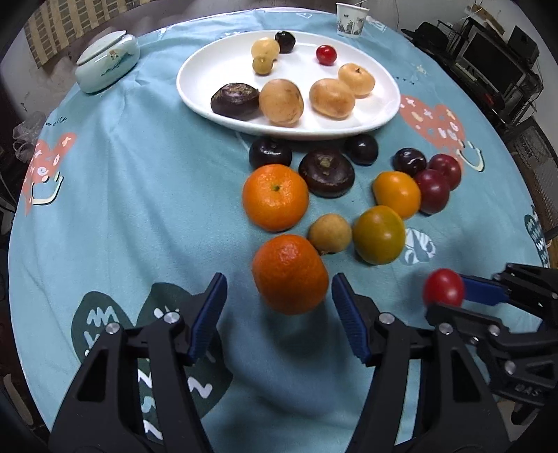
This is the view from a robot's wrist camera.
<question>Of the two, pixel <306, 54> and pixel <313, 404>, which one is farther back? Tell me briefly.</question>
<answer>Pixel <306, 54>, I'd say.</answer>
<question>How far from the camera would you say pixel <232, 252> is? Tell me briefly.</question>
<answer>It's 145 mm away.</answer>
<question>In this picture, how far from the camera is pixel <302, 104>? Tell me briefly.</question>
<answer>Looks like 165 mm.</answer>
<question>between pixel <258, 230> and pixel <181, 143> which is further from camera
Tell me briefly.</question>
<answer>Pixel <181, 143> is further.</answer>
